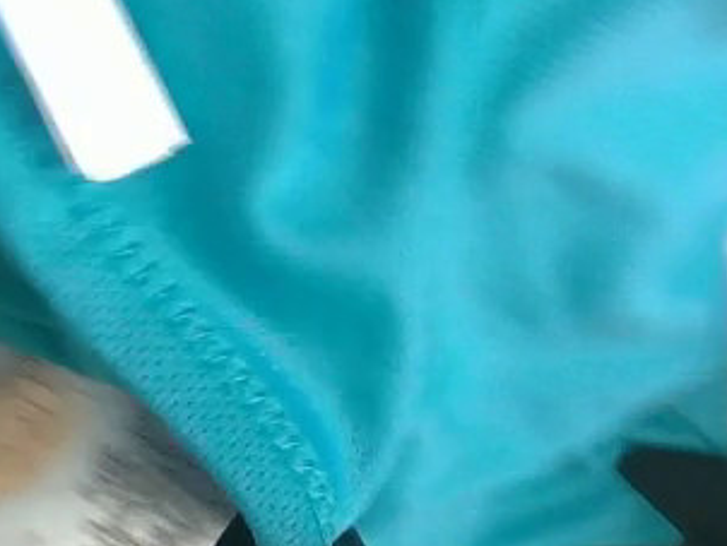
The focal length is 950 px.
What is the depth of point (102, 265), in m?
0.12
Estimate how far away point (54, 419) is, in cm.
17.5
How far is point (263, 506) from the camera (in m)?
0.12
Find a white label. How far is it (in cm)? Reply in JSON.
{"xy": [83, 37], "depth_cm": 11.2}
